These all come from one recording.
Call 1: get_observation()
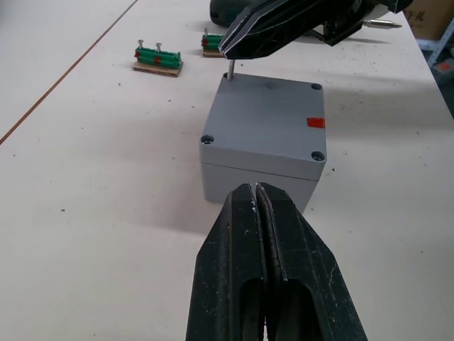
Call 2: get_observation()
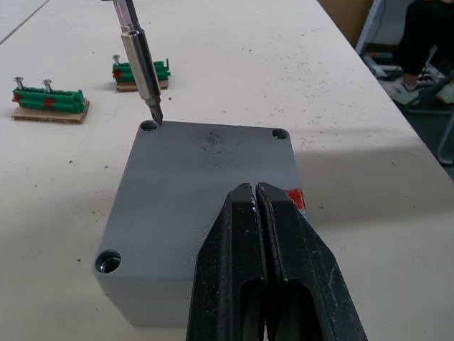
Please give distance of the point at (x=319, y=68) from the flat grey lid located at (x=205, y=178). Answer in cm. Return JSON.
{"result_cm": 24.4}

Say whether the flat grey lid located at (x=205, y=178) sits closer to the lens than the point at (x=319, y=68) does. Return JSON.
{"result": true}

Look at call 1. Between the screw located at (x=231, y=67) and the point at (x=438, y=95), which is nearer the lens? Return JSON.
{"result": "screw located at (x=231, y=67)"}

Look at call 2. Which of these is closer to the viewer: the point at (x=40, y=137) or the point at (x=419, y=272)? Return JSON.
{"result": "point at (x=419, y=272)"}

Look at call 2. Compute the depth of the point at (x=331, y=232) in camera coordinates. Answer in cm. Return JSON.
{"result_cm": 16.1}

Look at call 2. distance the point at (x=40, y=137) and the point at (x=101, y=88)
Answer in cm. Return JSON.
{"result_cm": 6.8}

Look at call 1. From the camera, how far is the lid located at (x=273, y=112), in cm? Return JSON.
{"result_cm": 16.9}

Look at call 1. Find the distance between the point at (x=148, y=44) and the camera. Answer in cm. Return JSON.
{"result_cm": 32.4}

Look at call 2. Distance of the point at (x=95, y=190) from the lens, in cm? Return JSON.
{"result_cm": 16.6}

